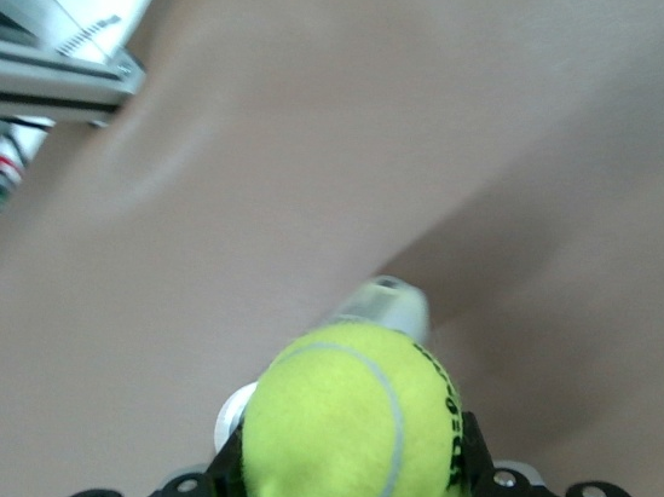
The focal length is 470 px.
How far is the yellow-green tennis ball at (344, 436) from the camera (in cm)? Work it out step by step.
Actual span ≈ 6.1 cm
Endpoints: (243, 436), (461, 436)
Span in the image = 461 - 243 = 218 px
Distance from the camera = focal length * actual span / span in the image = 470 * 6.1 / 218 = 13.2 cm
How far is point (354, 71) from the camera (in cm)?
37.8
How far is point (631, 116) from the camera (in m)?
0.341
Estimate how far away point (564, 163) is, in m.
0.359
